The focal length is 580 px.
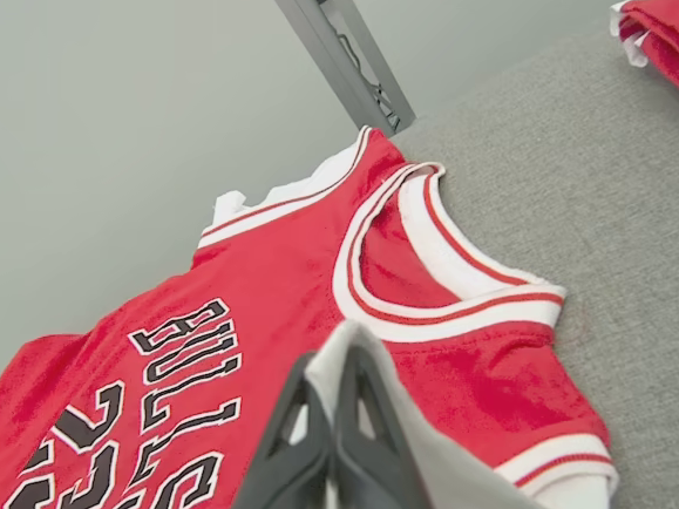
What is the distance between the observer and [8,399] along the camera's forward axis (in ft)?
1.31

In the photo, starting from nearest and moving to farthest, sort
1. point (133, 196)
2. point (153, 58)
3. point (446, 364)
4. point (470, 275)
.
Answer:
point (446, 364)
point (470, 275)
point (153, 58)
point (133, 196)

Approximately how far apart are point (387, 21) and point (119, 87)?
32.1 cm

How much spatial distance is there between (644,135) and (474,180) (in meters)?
0.08

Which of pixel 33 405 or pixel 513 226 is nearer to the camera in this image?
pixel 513 226

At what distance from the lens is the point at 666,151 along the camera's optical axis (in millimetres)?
242

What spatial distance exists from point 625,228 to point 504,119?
13.7 cm

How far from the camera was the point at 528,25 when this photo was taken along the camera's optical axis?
66.4cm

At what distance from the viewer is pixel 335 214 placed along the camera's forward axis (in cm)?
35.4

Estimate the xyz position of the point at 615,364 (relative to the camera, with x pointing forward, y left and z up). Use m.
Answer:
(0.184, -0.088, -0.035)

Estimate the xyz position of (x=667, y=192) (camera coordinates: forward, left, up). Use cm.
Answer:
(22.5, -12.5, 2.3)

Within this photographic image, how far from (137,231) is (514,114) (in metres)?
0.60

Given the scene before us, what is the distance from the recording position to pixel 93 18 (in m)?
0.66

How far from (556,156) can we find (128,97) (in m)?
0.57

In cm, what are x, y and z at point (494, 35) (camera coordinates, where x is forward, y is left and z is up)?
(67.1, -17.1, 24.1)

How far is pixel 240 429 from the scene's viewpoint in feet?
0.80

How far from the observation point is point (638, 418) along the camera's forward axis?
0.551 ft

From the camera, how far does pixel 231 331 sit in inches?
12.33

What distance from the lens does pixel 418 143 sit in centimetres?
38.8

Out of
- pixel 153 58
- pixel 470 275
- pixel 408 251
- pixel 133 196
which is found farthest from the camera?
pixel 133 196

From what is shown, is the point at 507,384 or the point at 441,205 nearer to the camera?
the point at 507,384

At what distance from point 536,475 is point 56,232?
0.79 metres

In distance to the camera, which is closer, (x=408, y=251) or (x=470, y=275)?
(x=470, y=275)
